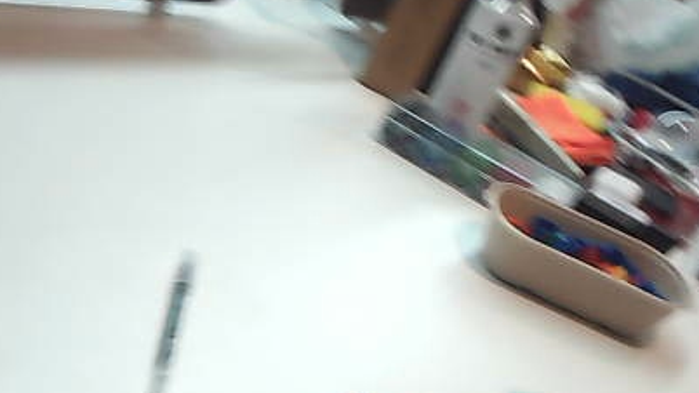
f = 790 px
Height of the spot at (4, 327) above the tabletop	0 mm
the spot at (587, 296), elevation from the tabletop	22 mm
